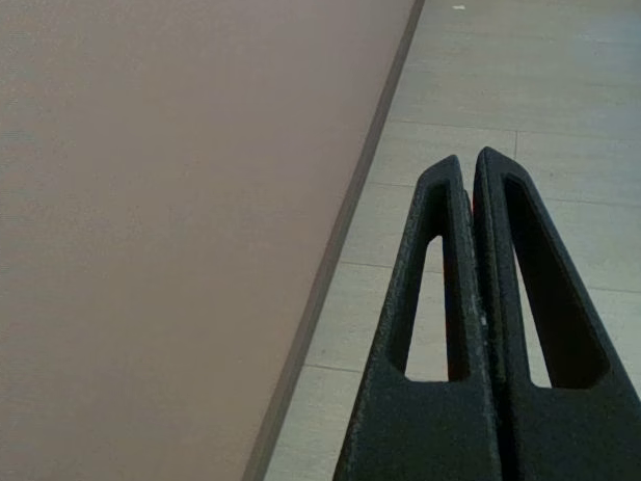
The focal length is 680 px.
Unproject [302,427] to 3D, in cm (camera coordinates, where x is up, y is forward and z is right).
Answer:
(-24.2, 89.2, -1.7)

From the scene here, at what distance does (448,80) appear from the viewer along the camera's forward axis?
1414 millimetres

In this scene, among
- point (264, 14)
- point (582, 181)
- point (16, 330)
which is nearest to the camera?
point (16, 330)

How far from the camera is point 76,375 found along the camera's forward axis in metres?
0.474

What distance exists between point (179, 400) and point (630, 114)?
3.503ft

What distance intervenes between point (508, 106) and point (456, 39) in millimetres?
291

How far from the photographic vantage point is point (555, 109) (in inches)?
51.56

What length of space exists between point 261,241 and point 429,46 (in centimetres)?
92.2

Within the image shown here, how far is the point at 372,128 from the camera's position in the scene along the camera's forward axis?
125.1 centimetres

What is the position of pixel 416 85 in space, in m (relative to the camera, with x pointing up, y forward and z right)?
(0.330, 1.409, 0.210)

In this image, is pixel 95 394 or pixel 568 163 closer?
pixel 95 394

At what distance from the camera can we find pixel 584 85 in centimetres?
136.0

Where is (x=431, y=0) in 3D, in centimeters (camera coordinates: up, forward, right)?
(61.9, 168.7, 29.2)

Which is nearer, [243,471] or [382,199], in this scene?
[243,471]

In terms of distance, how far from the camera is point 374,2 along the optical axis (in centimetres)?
118.2

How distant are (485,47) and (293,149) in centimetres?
84.1

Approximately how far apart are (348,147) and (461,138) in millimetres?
276

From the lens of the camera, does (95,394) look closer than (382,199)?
Yes

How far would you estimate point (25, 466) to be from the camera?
1.430ft

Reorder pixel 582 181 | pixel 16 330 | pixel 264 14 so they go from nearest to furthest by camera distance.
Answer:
pixel 16 330 < pixel 264 14 < pixel 582 181

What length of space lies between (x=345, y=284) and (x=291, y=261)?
179mm

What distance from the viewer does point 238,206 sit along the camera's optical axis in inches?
27.78

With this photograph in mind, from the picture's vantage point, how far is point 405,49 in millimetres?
1488
